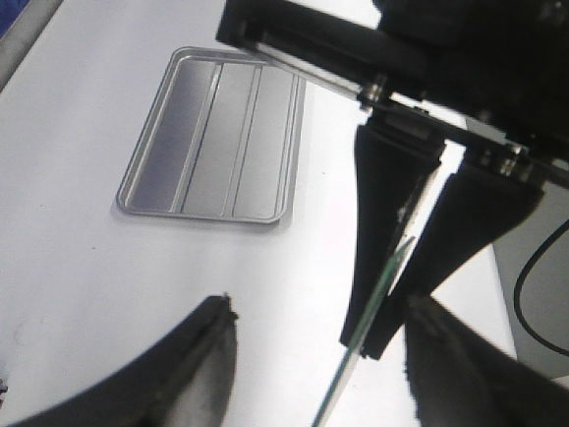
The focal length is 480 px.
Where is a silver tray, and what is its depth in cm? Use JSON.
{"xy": [214, 157], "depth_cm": 45.9}
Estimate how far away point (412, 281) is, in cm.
14.4
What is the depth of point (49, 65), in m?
0.530
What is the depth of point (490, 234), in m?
0.132
